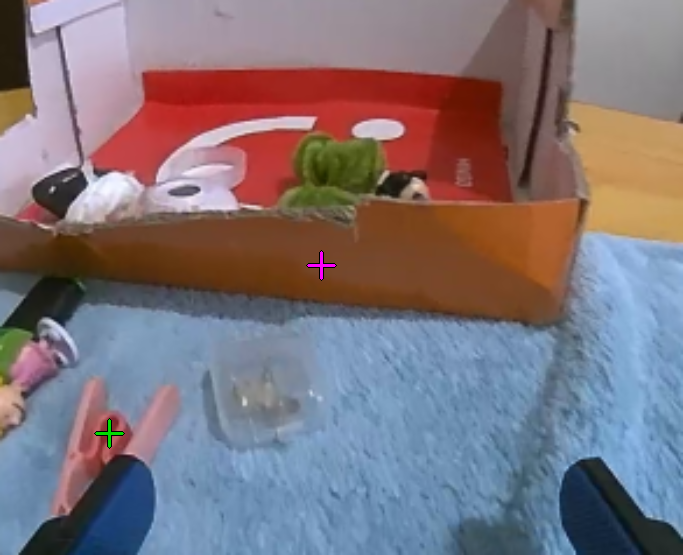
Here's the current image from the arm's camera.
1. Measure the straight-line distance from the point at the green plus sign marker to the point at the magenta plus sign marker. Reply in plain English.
Roughly 89 millimeters.
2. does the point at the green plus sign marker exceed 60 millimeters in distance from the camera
Yes
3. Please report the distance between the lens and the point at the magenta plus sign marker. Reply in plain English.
Somewhere near 187 millimeters.
